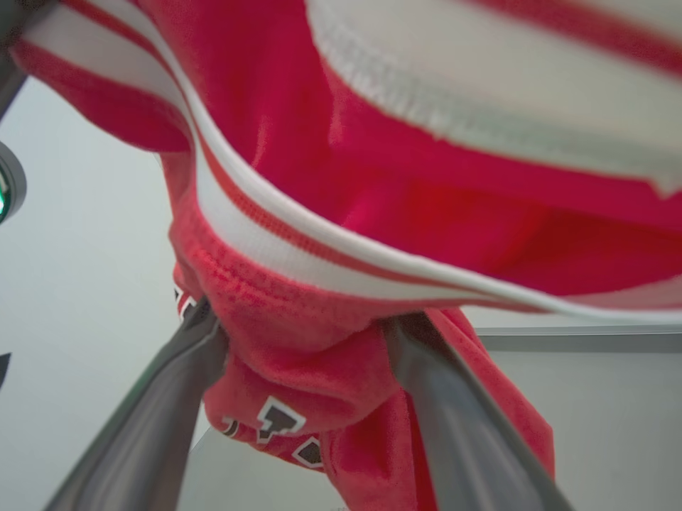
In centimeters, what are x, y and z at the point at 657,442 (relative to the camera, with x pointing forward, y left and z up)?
(51.0, -43.4, -25.7)

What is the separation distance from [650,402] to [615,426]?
0.231ft

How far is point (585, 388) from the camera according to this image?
1.971 ft

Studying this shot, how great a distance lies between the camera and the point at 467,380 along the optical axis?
75 mm

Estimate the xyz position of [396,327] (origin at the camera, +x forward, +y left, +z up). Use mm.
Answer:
(89, -14, -18)

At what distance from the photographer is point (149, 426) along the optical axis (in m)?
0.06

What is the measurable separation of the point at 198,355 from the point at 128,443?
24 mm

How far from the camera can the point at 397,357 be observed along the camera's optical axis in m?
0.09

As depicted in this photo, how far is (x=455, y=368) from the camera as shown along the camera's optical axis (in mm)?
78

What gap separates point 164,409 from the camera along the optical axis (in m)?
0.06

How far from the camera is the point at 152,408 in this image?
0.205ft

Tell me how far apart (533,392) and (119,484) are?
2.302 feet

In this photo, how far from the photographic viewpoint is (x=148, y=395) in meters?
0.06

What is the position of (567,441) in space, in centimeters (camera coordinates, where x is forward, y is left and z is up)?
(54.0, -33.0, -27.2)

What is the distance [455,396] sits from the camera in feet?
0.24
